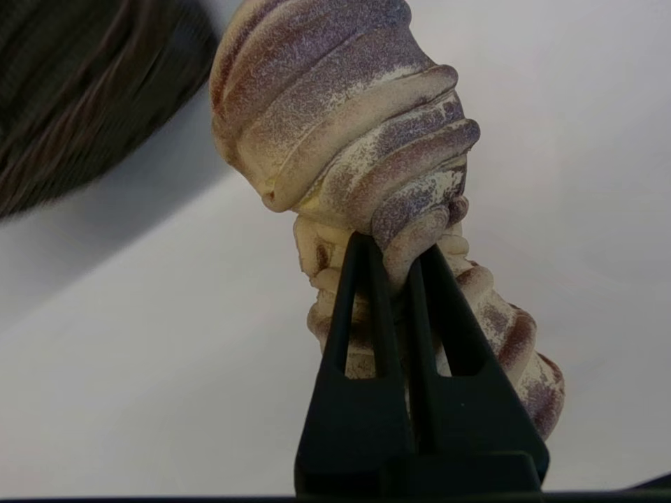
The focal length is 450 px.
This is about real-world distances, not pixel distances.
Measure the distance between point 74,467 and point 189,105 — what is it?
0.264 m

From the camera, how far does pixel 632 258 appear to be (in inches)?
8.71

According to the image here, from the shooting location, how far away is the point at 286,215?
0.261m

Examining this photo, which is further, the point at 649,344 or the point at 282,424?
the point at 282,424

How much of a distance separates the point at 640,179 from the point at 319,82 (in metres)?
0.189

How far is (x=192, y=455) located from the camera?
300mm

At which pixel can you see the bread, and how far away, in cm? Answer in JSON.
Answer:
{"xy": [340, 125], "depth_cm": 10.7}

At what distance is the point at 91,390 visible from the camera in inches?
12.26

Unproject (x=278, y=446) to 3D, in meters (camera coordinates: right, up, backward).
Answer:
(-0.035, -0.123, -0.284)

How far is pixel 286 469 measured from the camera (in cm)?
28.5

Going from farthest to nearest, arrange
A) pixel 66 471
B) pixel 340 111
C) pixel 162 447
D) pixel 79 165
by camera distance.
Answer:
1. pixel 66 471
2. pixel 162 447
3. pixel 79 165
4. pixel 340 111

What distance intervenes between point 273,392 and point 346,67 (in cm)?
21.9

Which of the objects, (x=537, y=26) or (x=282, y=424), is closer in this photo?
(x=537, y=26)

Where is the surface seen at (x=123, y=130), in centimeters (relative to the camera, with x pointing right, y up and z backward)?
(-11.0, 6.3, -24.2)

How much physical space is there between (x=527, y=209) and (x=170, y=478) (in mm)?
285

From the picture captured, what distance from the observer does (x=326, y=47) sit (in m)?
0.109

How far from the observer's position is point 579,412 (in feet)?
0.781

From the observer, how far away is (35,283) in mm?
310
